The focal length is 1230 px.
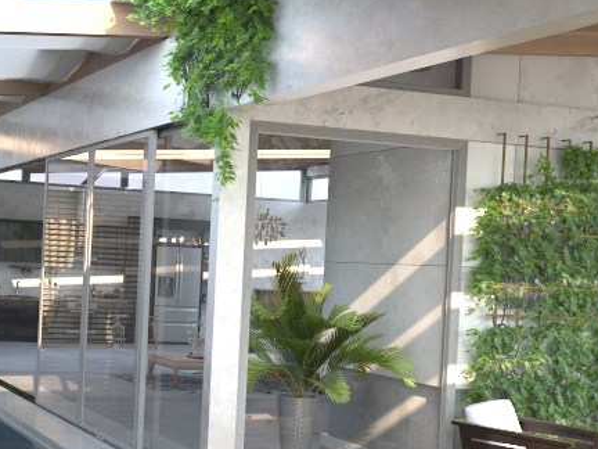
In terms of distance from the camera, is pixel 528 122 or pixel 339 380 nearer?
pixel 339 380

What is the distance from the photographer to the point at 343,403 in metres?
9.15

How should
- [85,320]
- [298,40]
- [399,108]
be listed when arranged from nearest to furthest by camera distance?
[298,40], [399,108], [85,320]

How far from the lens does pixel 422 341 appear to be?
9.43m

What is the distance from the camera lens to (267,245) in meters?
8.89

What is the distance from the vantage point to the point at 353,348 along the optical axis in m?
9.19

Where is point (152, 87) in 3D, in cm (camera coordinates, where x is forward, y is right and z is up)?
(1015, -121, 113)

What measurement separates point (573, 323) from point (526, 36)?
4.51m

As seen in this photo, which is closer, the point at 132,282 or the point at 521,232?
the point at 521,232

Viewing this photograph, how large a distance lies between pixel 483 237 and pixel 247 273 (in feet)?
6.21

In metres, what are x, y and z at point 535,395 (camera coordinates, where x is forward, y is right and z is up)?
(9.58, 1.81, -1.32)

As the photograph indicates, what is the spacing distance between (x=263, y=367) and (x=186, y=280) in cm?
105

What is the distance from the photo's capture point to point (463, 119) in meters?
9.54

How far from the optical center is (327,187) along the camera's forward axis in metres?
9.10

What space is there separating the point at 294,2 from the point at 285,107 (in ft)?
4.30

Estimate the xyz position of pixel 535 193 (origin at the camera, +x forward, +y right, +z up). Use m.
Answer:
(9.62, 1.80, 0.23)

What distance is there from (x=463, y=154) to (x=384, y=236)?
35.6 inches

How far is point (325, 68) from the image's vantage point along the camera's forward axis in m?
7.25

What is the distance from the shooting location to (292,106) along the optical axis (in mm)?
8928

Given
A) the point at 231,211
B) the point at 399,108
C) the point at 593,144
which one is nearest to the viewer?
the point at 231,211

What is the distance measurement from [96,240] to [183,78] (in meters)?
2.92

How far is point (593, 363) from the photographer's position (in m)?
9.90

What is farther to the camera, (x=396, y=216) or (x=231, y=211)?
(x=396, y=216)
